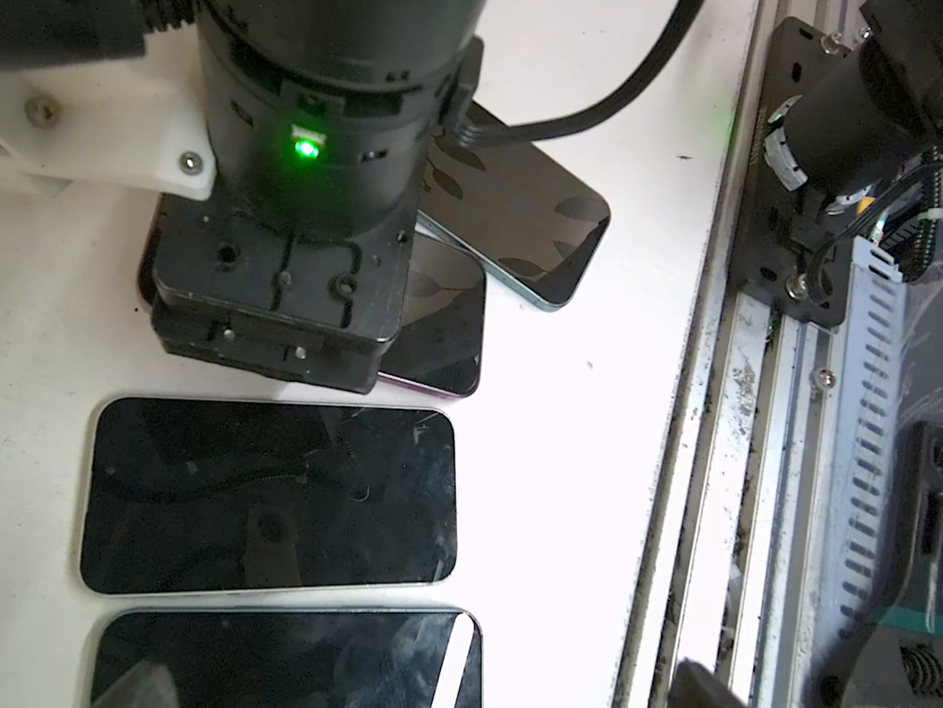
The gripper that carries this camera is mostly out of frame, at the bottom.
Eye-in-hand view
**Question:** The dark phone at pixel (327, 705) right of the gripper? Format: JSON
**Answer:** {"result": false}

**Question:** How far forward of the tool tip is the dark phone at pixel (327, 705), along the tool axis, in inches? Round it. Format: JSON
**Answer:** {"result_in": 3}

